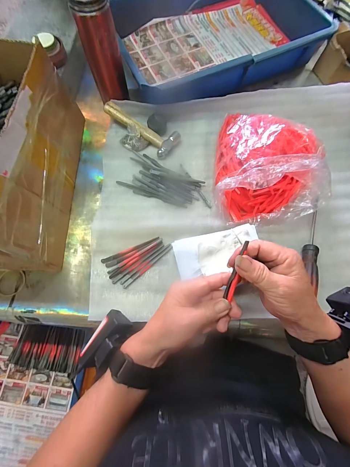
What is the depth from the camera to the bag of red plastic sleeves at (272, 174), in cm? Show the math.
Edges: (215, 173), (329, 173)
Real size across the view: about 19.3 cm
Size in the image = 329 - 215 = 114 px
Focal length: about 210 px
Distance from the camera = focal length * real size / size in the image = 210 * 19.3 / 114 = 35.6 cm
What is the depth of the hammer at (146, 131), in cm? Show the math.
Edges: (108, 101), (169, 154)
Real size across the view: about 15.9 cm
Size in the image = sqrt((169 - 108)^2 + (154 - 101)^2) = 81 px
Distance from the camera = focal length * real size / size in the image = 210 * 15.9 / 81 = 41.2 cm
